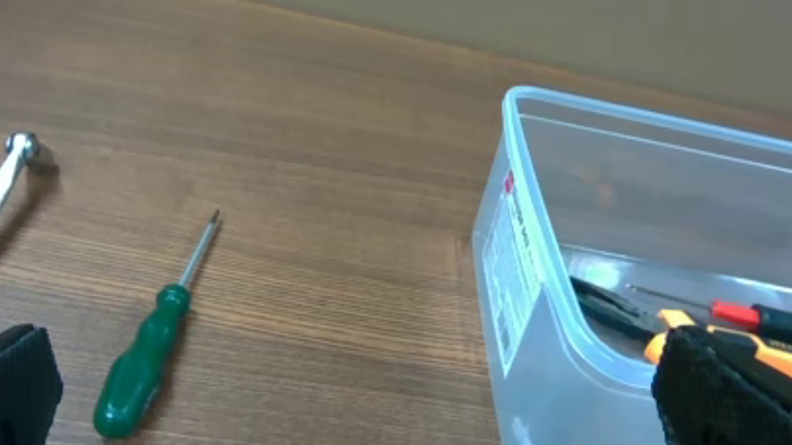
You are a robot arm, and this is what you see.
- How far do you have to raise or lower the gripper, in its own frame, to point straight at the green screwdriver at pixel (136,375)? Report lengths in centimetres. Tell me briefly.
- It's 12.4 centimetres down in the gripper's frame.
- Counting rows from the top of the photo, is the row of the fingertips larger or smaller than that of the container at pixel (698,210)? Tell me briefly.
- The row number is larger for the fingertips.
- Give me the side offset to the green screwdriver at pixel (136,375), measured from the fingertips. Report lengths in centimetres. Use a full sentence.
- The off-center distance of the green screwdriver at pixel (136,375) from the gripper centerline is 8.8 centimetres left.
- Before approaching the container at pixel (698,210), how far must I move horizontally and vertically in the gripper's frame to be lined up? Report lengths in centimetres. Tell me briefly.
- You'd move 19.9 centimetres right and 13.4 centimetres down.
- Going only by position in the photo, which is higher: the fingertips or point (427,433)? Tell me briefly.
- In the photo, the fingertips appear higher than point (427,433).
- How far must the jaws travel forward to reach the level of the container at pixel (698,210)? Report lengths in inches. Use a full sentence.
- The axial distance from the jaws to the container at pixel (698,210) is 9.6 inches.
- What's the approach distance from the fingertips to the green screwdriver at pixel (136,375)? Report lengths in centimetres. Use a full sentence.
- The green screwdriver at pixel (136,375) lies ahead of the gripper tips, along the gripper axis, by 11.1 centimetres.
